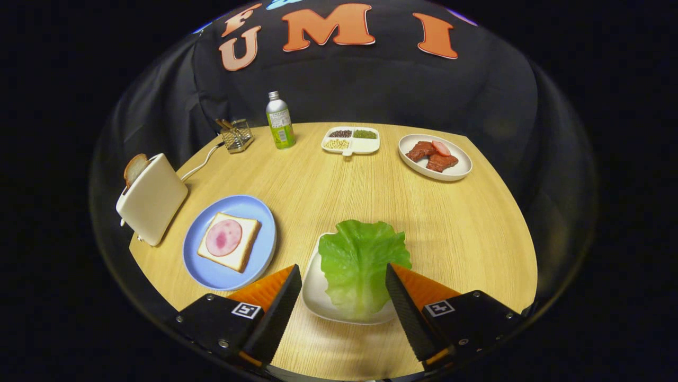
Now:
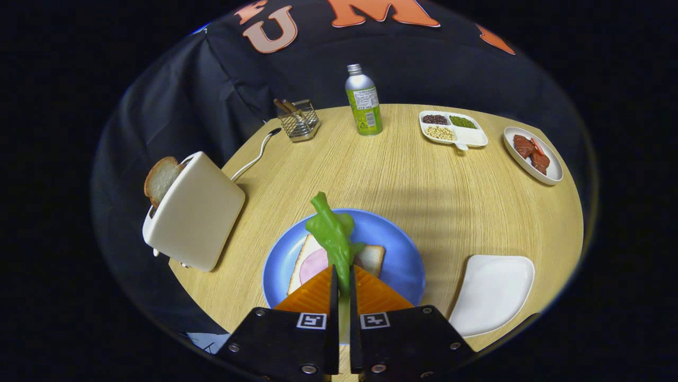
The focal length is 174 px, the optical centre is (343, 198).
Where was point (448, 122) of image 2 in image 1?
[350, 135]
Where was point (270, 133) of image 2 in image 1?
[217, 145]
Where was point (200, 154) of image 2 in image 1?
[161, 155]
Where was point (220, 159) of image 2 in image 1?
[176, 163]
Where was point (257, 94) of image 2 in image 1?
[216, 107]
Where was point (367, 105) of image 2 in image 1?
[279, 125]
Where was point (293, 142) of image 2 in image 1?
[230, 154]
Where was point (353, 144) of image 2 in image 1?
[269, 155]
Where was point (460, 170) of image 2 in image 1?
[341, 172]
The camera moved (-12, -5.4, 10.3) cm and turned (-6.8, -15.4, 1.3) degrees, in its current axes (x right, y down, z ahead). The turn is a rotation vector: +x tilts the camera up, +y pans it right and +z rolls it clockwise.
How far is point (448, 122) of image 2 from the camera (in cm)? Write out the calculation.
Match in image 1: (350, 135)
Lens distortion: too large to triangulate
Depth ≈ 34.1 cm
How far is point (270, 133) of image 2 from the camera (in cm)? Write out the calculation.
Match in image 1: (217, 145)
Lens distortion: too large to triangulate
Depth ≈ 54.6 cm
